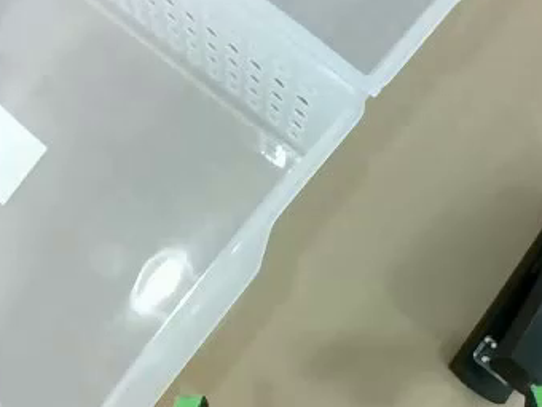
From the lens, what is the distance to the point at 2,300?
256mm

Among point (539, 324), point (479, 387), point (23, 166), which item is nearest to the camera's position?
point (539, 324)

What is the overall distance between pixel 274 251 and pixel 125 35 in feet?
0.44

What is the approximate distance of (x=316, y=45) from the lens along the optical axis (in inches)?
8.07

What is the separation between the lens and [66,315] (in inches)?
10.03

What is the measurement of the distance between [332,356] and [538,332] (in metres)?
0.09

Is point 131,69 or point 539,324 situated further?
point 131,69

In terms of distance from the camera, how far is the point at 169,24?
258mm

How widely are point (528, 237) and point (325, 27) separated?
14.6 centimetres

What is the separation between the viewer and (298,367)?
252 millimetres

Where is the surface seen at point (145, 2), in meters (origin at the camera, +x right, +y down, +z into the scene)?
(-0.060, -0.092, 0.255)

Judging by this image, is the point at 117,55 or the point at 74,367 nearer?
the point at 74,367

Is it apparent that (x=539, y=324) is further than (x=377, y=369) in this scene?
No

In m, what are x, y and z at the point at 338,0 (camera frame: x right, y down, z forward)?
(0.033, -0.105, 0.288)

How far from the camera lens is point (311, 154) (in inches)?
7.92

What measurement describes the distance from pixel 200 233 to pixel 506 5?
205 mm

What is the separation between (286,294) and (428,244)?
0.231ft

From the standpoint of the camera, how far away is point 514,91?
28.1cm

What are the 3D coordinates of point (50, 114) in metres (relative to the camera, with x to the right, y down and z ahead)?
(-0.111, -0.045, 0.274)

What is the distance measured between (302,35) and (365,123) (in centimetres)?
8.2

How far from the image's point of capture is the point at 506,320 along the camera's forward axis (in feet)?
0.81

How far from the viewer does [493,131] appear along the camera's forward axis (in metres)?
0.28

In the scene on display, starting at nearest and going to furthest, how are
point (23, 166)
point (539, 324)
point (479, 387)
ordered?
1. point (539, 324)
2. point (479, 387)
3. point (23, 166)
